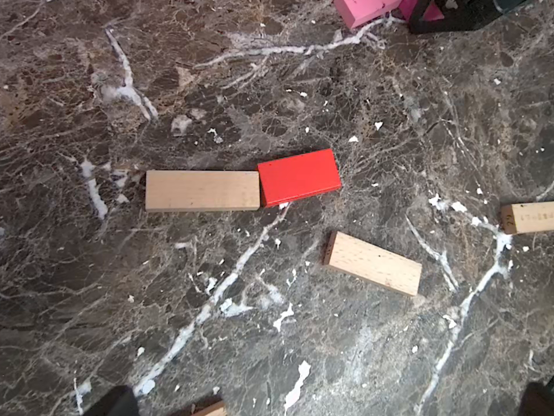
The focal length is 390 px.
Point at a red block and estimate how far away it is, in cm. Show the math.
Position in the image: (301, 175)
Opposite edges: (261, 185), (337, 168)
Apparent span = sqrt((337 - 261)**2 + (185 - 168)**2) = 78 px
Actual span ~ 5.9 cm
Distance = focal length * actual span / apparent span = 390 * 5.9 / 78 = 29.5 cm
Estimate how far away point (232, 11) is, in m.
0.322
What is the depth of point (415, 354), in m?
0.305
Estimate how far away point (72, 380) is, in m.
0.233
